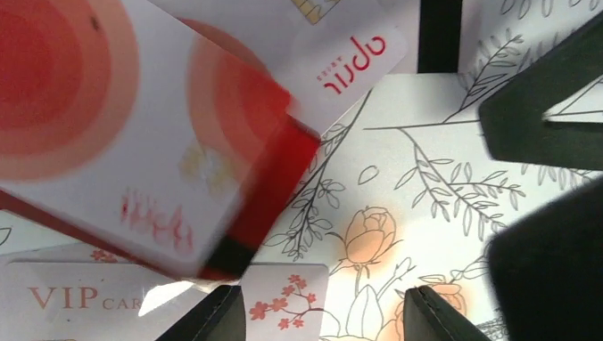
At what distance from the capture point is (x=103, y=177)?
9.8 centimetres

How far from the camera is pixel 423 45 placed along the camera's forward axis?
4.07 inches

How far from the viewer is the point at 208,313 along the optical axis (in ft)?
0.249

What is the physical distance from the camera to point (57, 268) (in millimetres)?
103

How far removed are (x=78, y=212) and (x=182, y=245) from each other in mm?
27

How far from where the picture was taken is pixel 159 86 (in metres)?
0.094

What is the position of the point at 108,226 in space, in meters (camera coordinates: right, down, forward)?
(-0.050, 0.014, 0.101)

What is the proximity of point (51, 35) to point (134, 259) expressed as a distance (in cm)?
5.8

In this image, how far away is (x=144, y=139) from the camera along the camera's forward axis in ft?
0.318

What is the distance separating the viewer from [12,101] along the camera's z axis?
9.0 centimetres

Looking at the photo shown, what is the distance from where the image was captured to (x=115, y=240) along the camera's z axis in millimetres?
103

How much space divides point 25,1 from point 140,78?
0.027 m

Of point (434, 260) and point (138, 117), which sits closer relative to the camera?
point (138, 117)

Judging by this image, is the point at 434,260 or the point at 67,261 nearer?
the point at 67,261

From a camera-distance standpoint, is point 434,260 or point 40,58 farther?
point 434,260

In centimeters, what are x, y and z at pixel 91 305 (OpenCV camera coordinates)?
(-5.7, 3.7, 10.7)

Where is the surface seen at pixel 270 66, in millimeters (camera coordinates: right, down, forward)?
(-8, -26, 98)

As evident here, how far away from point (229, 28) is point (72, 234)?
65 mm

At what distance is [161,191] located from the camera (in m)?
0.101
